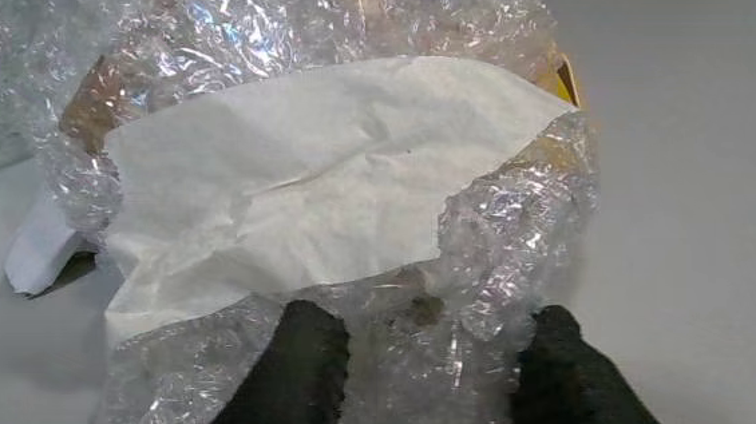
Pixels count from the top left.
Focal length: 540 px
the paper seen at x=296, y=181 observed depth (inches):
4
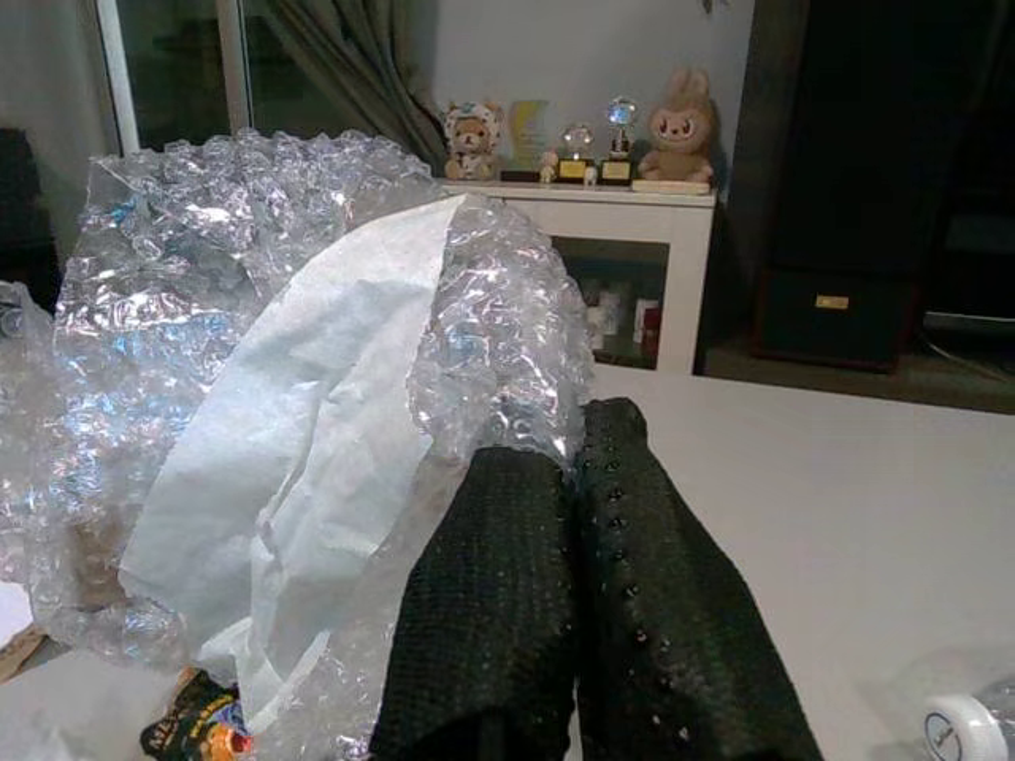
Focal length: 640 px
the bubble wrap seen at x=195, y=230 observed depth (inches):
5
